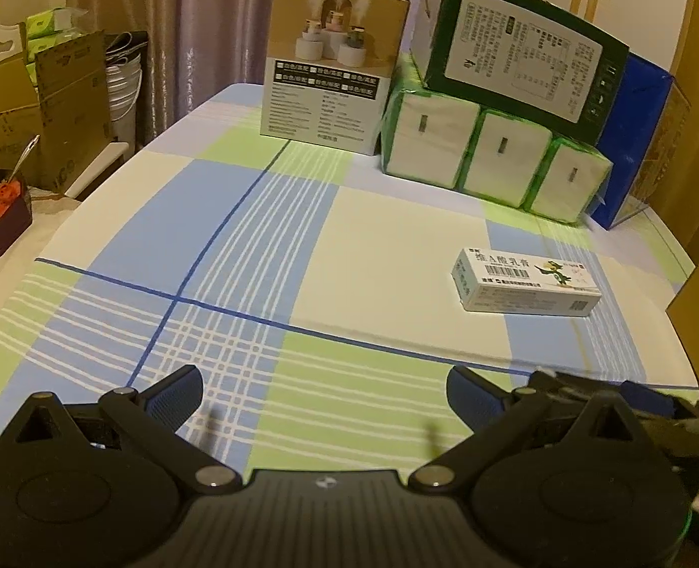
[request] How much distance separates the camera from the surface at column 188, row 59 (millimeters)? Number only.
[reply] 1131
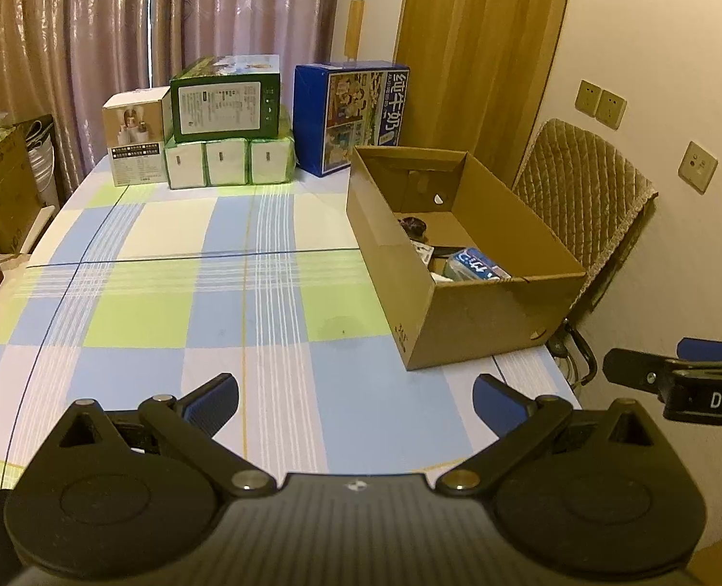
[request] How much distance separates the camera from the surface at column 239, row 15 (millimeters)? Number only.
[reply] 1104
